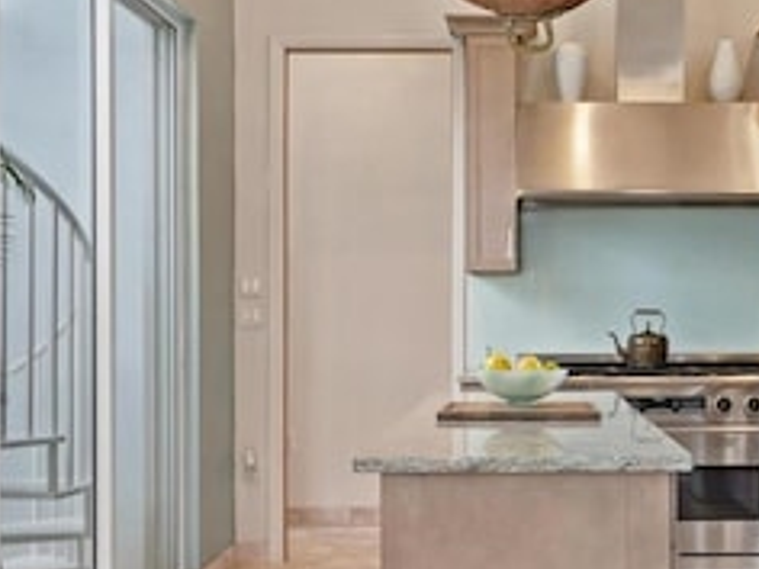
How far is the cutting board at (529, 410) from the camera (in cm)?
281.2
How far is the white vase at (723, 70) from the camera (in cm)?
517.6
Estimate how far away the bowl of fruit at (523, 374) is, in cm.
285.0
